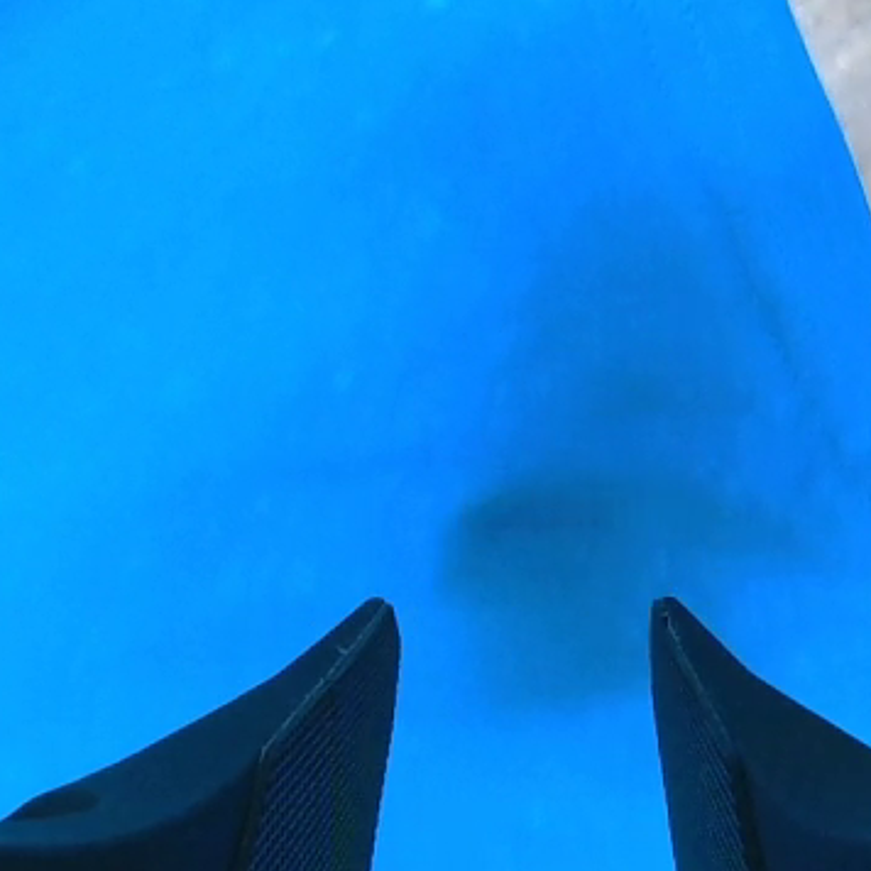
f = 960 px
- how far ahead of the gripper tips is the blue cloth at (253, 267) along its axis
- 4.8 cm
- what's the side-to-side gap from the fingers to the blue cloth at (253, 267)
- 4.3 cm left
